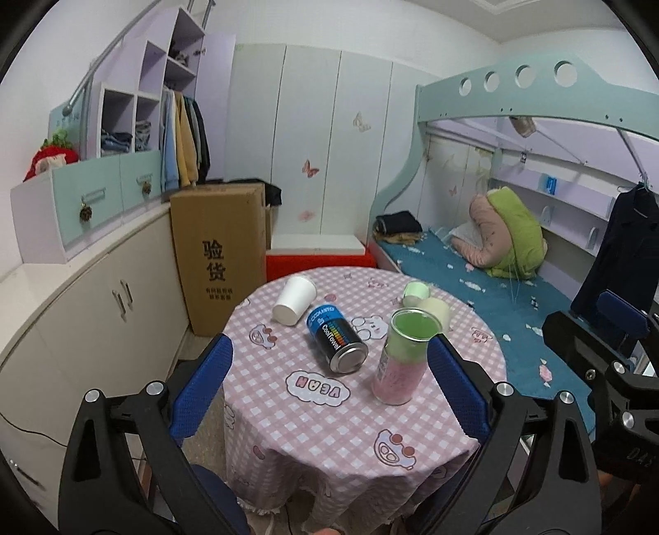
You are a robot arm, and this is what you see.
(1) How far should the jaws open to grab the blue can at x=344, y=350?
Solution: 57 mm
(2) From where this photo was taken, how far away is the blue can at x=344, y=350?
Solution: 343 mm
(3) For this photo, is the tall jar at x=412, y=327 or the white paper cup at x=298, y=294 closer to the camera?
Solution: the tall jar
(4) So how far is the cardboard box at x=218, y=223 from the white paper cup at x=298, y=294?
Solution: 769 mm
